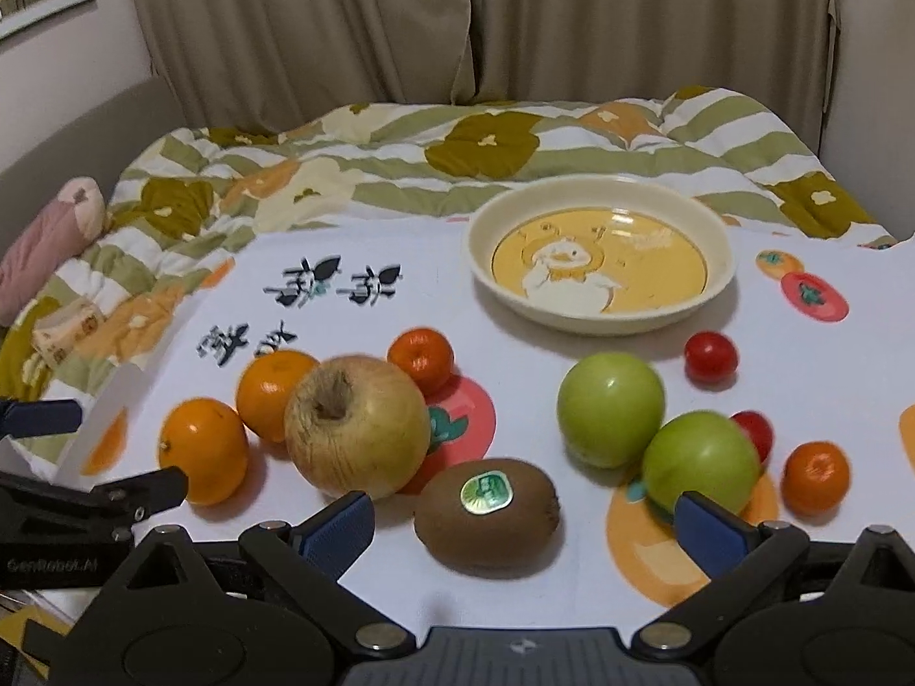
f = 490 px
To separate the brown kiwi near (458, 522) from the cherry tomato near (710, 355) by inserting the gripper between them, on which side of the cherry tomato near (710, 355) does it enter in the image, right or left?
left
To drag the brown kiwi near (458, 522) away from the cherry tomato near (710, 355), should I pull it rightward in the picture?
no
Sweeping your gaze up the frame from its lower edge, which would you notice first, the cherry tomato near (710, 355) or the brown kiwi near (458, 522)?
the brown kiwi
